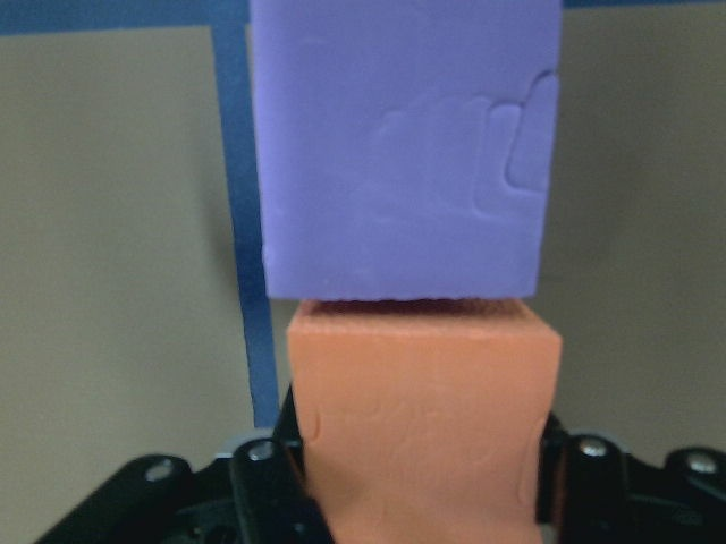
<question>Which has the larger distance to the camera, the purple block located at (x=402, y=146) or pixel (x=9, y=406)?</question>
<answer>pixel (x=9, y=406)</answer>
<question>Compared with pixel (x=153, y=523), is the orange block located at (x=419, y=397) closer to the camera?</question>
<answer>no</answer>
<question>Is the camera closer to pixel (x=153, y=490) than to pixel (x=167, y=200)?</question>
<answer>yes</answer>
<question>Please give distance of pixel (x=647, y=385) from the purple block located at (x=402, y=146). Measure in cm.</question>
<answer>14 centimeters</answer>
